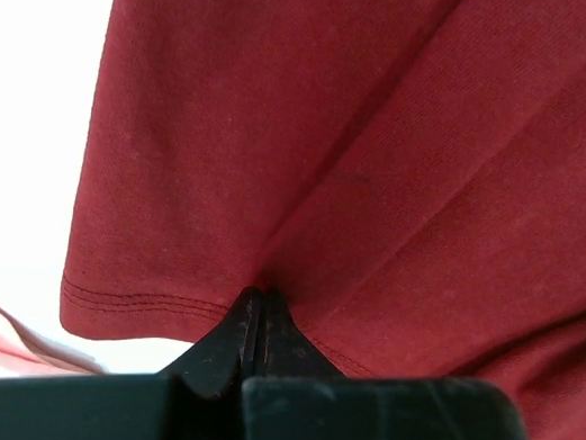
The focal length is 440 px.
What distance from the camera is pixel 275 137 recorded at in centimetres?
11.5

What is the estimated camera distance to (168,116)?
0.365 ft

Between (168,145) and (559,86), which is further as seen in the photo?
(168,145)

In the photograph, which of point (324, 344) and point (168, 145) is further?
point (324, 344)

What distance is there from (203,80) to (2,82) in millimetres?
63

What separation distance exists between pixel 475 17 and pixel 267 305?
8.2 cm

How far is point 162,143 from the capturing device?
0.378ft

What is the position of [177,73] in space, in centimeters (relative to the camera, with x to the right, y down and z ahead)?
(-2.7, -3.4, 10.5)

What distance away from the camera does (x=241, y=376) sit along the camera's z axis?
73 millimetres

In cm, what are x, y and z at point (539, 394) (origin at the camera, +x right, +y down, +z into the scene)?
(7.9, 5.6, 13.9)

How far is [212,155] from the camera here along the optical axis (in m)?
0.120

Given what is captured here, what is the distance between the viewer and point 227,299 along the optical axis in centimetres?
15.2

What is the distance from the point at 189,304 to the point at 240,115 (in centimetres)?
7.2

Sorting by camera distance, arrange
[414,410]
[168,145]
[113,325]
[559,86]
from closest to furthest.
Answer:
[414,410]
[559,86]
[168,145]
[113,325]

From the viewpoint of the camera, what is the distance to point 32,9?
109 mm

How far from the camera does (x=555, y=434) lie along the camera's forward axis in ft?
0.484

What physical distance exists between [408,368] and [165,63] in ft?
0.418

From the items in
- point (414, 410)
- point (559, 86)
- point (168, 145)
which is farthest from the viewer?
point (168, 145)

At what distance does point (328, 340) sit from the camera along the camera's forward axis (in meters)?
0.155

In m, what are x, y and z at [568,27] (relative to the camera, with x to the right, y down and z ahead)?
(0.053, -0.037, 0.087)

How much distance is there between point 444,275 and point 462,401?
10.4 cm
